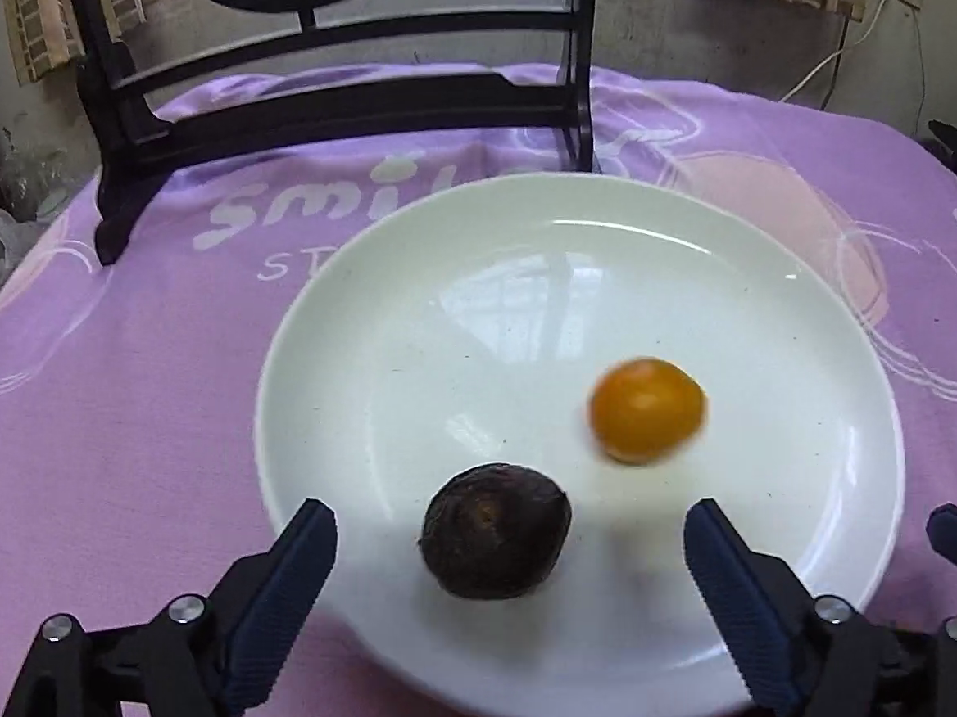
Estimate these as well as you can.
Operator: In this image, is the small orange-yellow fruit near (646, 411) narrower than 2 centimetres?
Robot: no
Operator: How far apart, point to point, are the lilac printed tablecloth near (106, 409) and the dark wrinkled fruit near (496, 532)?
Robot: 20.8 centimetres
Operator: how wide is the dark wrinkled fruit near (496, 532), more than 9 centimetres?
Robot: no
